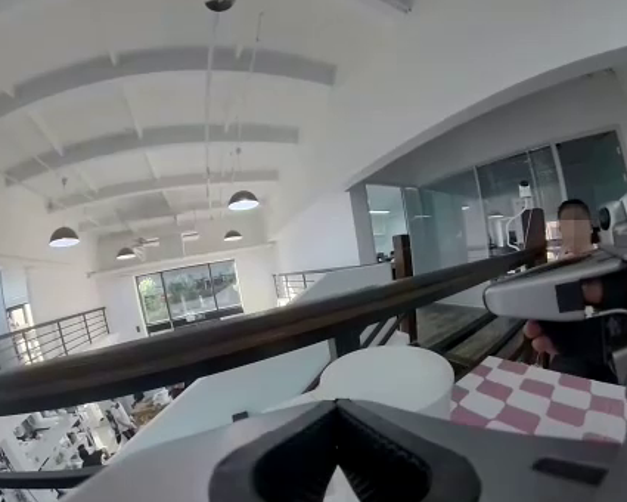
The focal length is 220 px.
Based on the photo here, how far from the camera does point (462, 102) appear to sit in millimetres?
1440

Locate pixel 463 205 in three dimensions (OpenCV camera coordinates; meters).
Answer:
(2.597, -0.866, 3.418)

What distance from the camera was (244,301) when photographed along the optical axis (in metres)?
6.088

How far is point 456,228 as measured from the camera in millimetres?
3608

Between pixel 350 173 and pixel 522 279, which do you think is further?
pixel 350 173

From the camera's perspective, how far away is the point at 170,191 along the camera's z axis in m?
4.904

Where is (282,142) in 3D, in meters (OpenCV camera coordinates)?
(-0.608, -2.114, 4.196)

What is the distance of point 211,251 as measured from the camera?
19.548ft

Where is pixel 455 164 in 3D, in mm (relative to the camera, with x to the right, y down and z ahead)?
(2384, -1564, 3353)

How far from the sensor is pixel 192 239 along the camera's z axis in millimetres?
5818

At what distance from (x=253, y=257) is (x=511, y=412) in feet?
20.984

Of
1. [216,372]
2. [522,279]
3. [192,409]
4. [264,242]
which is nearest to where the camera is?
[522,279]

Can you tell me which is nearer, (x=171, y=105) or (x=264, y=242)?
(x=171, y=105)

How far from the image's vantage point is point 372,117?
95.58 inches

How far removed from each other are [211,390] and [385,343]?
1.872m

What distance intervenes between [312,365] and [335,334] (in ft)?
6.030

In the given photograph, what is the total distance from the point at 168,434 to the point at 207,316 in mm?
4695

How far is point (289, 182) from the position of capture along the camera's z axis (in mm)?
4973

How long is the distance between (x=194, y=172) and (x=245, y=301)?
361.5cm

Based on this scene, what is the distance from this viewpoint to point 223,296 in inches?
233.23

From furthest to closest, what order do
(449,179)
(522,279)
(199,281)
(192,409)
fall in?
(199,281), (449,179), (192,409), (522,279)

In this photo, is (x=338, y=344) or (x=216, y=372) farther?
(x=338, y=344)

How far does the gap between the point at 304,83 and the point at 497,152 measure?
3.008 metres
